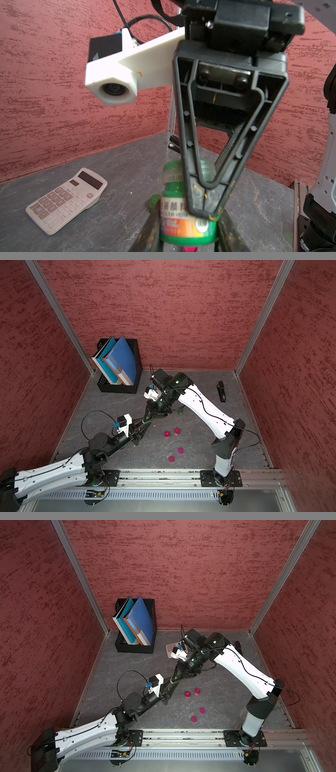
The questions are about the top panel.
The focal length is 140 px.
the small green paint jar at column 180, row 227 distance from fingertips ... 29 mm.
